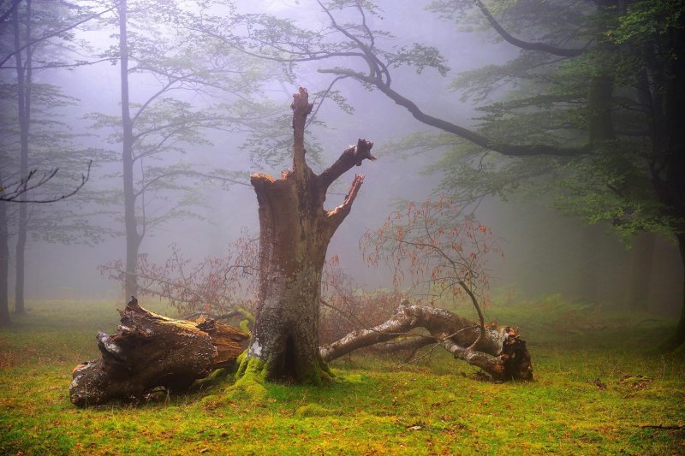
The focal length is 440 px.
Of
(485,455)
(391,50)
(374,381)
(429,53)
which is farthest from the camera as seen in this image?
(391,50)

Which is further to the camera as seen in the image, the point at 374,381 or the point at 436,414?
the point at 374,381

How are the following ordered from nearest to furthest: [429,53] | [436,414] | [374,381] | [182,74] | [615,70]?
[436,414]
[374,381]
[615,70]
[429,53]
[182,74]

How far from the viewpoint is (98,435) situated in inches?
173

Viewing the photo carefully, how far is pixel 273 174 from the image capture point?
1699 inches

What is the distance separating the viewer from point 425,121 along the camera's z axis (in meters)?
13.3

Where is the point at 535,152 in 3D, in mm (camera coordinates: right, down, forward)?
(5397, -2106, 12250)

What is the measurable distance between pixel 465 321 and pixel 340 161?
161 inches

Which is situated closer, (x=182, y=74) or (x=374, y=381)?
(x=374, y=381)

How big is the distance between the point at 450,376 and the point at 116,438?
5.33m

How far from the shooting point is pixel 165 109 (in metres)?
19.0

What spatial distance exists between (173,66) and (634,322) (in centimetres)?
1918

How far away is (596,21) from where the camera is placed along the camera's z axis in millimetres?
9547

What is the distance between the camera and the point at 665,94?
32.6 ft

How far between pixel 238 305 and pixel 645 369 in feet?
30.0

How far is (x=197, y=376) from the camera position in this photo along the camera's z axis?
6.28 metres

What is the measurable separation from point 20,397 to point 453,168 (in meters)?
11.7

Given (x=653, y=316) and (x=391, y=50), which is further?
(x=391, y=50)

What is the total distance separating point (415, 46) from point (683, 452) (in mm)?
11048

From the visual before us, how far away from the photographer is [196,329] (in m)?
6.59

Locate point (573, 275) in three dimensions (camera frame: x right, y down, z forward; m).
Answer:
(13.57, 2.82, 25.77)

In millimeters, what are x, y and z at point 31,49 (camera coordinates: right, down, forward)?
(-12084, -6948, 17016)

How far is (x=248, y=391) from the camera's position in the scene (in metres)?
5.83
